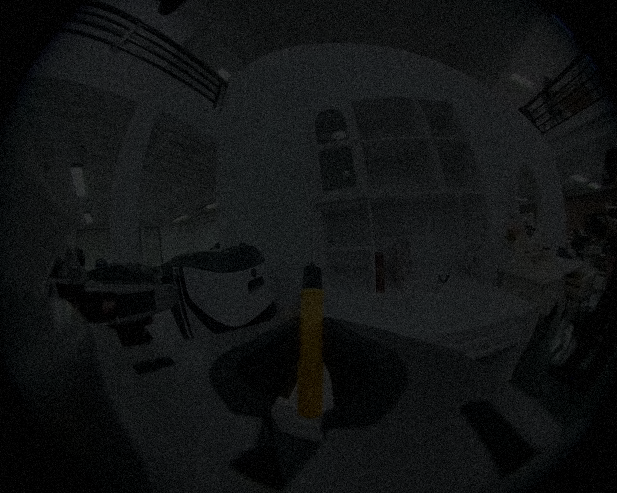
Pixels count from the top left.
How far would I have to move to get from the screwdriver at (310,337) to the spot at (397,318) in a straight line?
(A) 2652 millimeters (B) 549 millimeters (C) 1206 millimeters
(B)
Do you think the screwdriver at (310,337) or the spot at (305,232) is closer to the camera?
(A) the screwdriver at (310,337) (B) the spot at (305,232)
(A)
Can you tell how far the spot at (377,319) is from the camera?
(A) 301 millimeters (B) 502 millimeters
(B)
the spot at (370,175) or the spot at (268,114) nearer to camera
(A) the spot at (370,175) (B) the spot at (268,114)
(A)
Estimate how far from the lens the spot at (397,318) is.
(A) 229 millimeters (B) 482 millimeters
(B)
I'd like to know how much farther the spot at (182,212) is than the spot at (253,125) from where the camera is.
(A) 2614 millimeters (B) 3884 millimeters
(A)
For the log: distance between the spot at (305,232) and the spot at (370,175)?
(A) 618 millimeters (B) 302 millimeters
(A)
